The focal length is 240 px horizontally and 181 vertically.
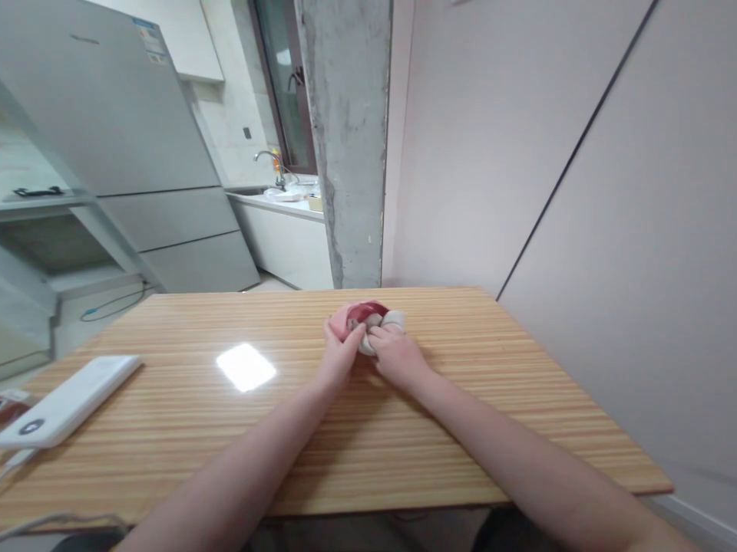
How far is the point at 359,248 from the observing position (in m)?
0.825

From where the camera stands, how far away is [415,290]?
2.035 feet

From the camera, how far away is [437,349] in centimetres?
43.4

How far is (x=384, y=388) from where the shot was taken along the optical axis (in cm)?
36.6

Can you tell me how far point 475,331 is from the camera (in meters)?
0.493

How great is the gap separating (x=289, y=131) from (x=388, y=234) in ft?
5.834

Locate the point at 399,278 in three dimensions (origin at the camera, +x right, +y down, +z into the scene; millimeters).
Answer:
(106, 14, 807)

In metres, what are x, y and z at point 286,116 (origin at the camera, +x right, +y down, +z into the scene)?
(-0.600, -1.545, 1.704)

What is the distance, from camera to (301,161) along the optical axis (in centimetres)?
187.6

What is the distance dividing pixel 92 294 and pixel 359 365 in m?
2.627

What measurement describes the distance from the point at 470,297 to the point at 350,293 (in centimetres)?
30.3

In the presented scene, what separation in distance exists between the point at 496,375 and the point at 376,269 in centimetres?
52.8

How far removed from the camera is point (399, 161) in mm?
610

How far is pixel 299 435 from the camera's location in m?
0.273

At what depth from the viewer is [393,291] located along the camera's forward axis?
2.029ft

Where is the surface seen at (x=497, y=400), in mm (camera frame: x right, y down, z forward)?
(190, 242, 353)
